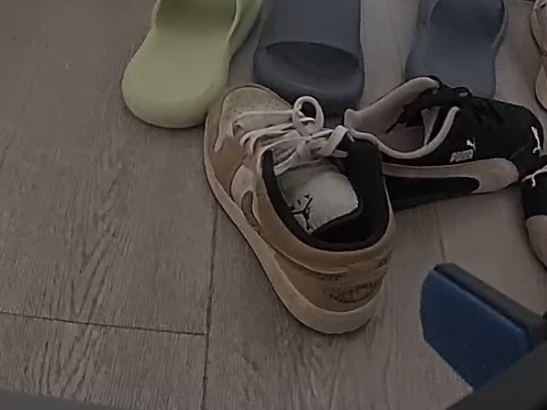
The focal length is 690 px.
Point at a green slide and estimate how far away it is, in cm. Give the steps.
Pixel: (194, 43)
Endpoints: (149, 24), (231, 63)
Apparent size = sqrt((231 - 149)^2 + (63 - 24)^2) = 91 px
Physical size: about 9.7 cm
Distance from the camera = focal length * physical size / apparent size = 690 * 9.7 / 91 = 73.5 cm
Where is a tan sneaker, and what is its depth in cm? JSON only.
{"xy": [304, 208], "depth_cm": 47.2}
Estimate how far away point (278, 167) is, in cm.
48.6
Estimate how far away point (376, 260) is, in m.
0.44
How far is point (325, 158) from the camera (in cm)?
49.7
